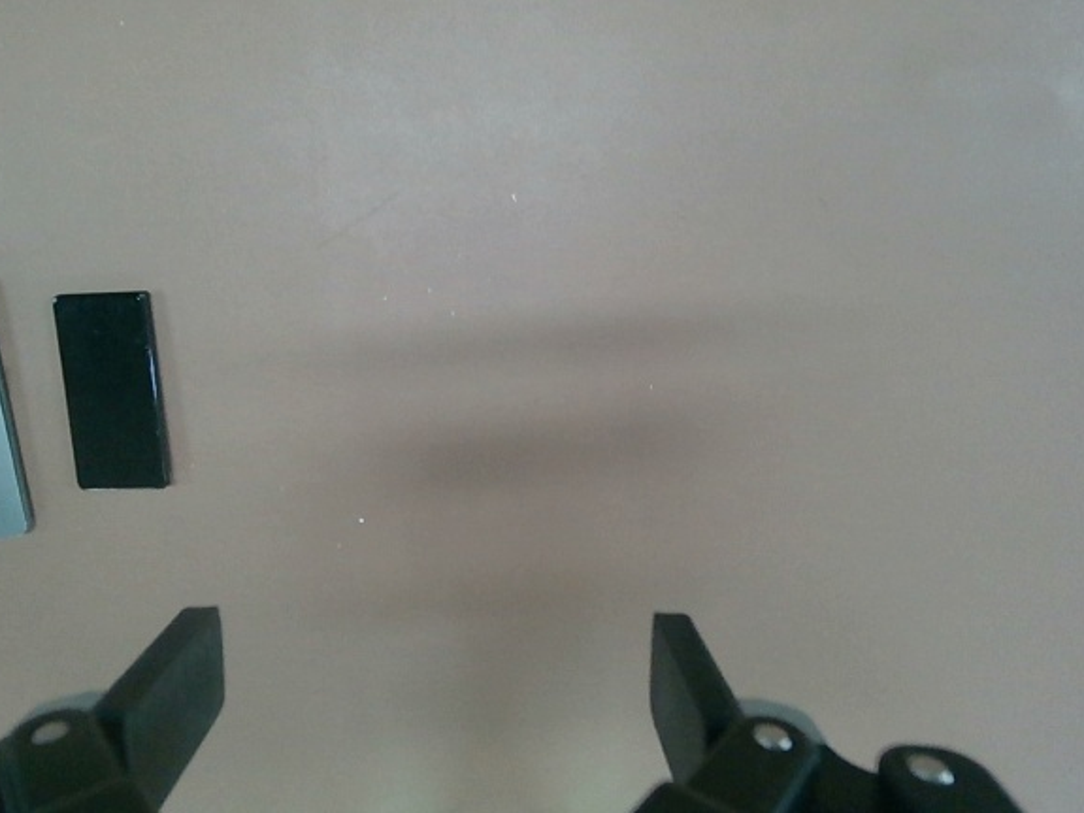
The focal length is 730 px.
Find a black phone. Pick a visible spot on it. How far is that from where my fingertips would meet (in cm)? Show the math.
Where the fingertips would meet: pixel (445, 629), depth ≈ 16.4 cm
Black phone: pixel (104, 331), depth ≈ 56.3 cm
Ahead = object depth − fingertip depth = 56.3 − 16.4 = 39.9 cm
Right of the fingertips ≈ -29.1 cm
Down from the fingertips ≈ -8.5 cm
Distance = √(ahead² + right² + down²) = √(39.9² + (-29.1)² + (-8.5)²) = 50.1 cm
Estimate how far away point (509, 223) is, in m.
0.548
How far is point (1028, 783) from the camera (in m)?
0.646
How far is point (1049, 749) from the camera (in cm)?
63.9
